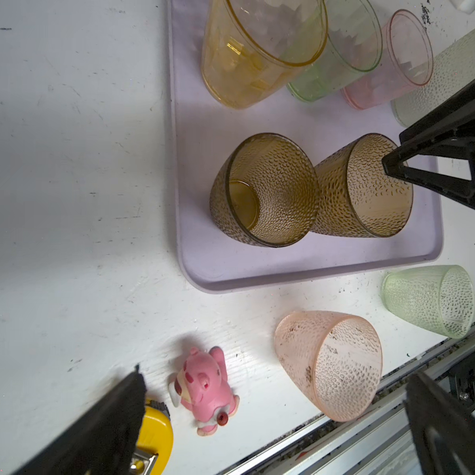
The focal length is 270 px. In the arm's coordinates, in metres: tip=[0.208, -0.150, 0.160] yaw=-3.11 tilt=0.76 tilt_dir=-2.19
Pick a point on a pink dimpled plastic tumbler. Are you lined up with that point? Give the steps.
Pink dimpled plastic tumbler: pixel (338, 350)
Where the gripper would land if lowered vertically: (181, 315)
Gap right in the picture: about 0.142 m
Gap up in the picture: about -0.039 m
Picture right, in the arm's axes = (cos(yaw), sin(yaw)) = (cos(-3.11), sin(-3.11)) = (-1.000, -0.032)
Picture up, in the arm's axes = (-sin(yaw), cos(yaw)) = (0.032, -1.000)
Move = gap right * picture right + gap up * picture up = 0.142 * (-1.000, -0.032) + (-0.039) * (0.032, -1.000) = (-0.143, 0.034) m
Target = tip + move = (0.208, -0.150) + (-0.143, 0.034) = (0.065, -0.116) m
Distance to move = sqrt((-0.143)^2 + 0.034^2) = 0.147 m
Lined up (within 0.02 m)? 0.147 >= 0.02, so no
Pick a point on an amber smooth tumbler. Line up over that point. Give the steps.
Amber smooth tumbler: pixel (238, 75)
Where the gripper would land if lowered vertically: (181, 315)
Gap right in the picture: about 0.021 m
Gap up in the picture: about 0.169 m
Picture right, in the arm's axes = (cos(yaw), sin(yaw)) = (cos(-3.11), sin(-3.11)) = (-1.000, -0.032)
Picture up, in the arm's axes = (-sin(yaw), cos(yaw)) = (0.032, -1.000)
Move = gap right * picture right + gap up * picture up = 0.021 * (-1.000, -0.032) + 0.169 * (0.032, -1.000) = (-0.016, -0.170) m
Target = tip + move = (0.208, -0.150) + (-0.016, -0.170) = (0.192, -0.320) m
Distance to move = sqrt((-0.016)^2 + (-0.170)^2) = 0.171 m
Already lined up (within 0.02 m)? 0.171 >= 0.02, so no
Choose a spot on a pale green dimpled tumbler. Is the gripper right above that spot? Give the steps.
Pale green dimpled tumbler: pixel (428, 294)
Where the gripper would land if lowered vertically: (181, 315)
Gap right in the picture: about 0.233 m
Gap up in the picture: about 0.010 m
Picture right, in the arm's axes = (cos(yaw), sin(yaw)) = (cos(-3.11), sin(-3.11)) = (-1.000, -0.032)
Picture up, in the arm's axes = (-sin(yaw), cos(yaw)) = (0.032, -1.000)
Move = gap right * picture right + gap up * picture up = 0.233 * (-1.000, -0.032) + 0.010 * (0.032, -1.000) = (-0.233, -0.017) m
Target = tip + move = (0.208, -0.150) + (-0.233, -0.017) = (-0.025, -0.167) m
Distance to move = sqrt((-0.233)^2 + (-0.017)^2) = 0.234 m
Lined up (within 0.02 m)? 0.234 >= 0.02, so no
